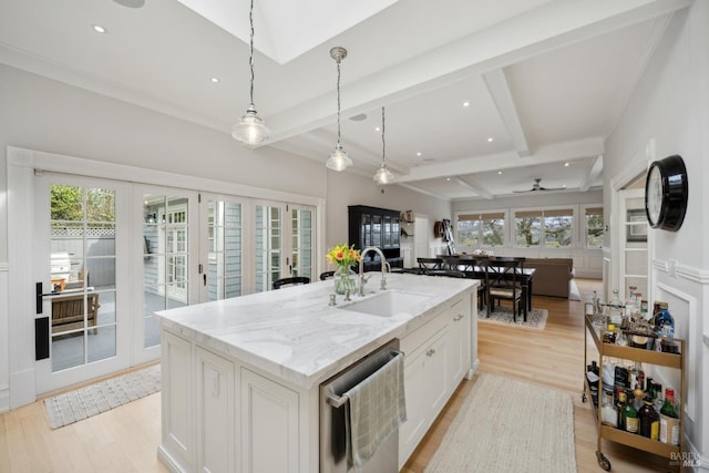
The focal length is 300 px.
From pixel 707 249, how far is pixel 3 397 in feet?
16.0

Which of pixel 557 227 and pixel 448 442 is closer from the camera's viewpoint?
pixel 448 442

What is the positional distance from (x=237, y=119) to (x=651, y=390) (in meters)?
4.54

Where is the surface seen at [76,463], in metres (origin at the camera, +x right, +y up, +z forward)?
(-1.73, -1.42, 1.84)

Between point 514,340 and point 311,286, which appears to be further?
point 514,340

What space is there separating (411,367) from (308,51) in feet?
7.99

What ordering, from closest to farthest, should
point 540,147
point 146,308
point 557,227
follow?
point 146,308 → point 540,147 → point 557,227

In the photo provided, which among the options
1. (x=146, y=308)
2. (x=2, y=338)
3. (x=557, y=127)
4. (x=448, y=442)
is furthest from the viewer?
(x=557, y=127)

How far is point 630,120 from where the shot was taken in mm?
3080

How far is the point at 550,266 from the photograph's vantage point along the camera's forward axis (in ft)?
21.2

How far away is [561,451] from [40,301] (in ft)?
13.8

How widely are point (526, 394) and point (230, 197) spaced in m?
4.01

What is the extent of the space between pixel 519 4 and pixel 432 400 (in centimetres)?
270

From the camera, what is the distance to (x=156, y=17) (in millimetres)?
2012

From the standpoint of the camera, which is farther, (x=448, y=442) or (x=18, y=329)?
(x=18, y=329)

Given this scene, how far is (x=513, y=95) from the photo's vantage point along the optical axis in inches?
127

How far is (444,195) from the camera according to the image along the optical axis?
35.6ft

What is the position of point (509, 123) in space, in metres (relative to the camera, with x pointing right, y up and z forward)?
(1.90, 1.39, 3.63)

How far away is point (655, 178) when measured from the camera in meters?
2.15

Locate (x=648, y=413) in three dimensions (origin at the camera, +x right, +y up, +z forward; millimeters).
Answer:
(1687, -1017, 1694)

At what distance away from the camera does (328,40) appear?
222cm

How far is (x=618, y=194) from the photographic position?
12.3 ft

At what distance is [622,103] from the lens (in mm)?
3309
